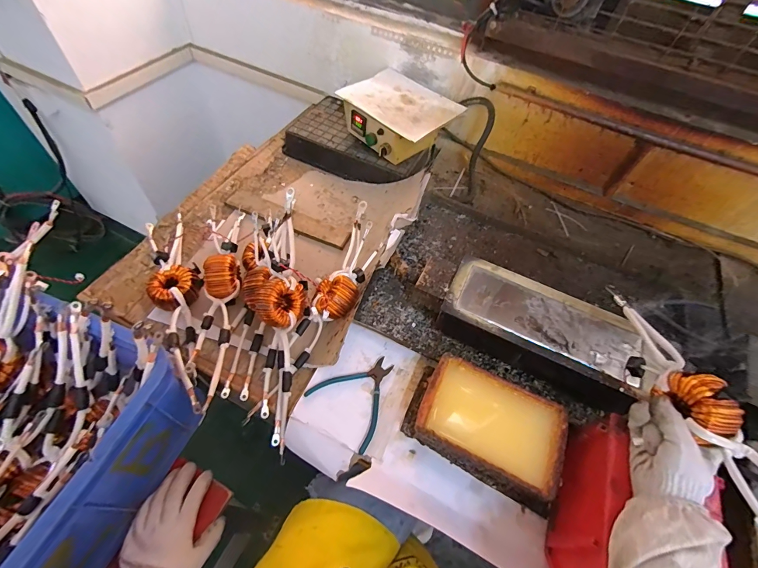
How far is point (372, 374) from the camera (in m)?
0.56
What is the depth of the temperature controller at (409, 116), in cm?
84.9
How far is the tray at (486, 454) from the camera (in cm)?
52.2
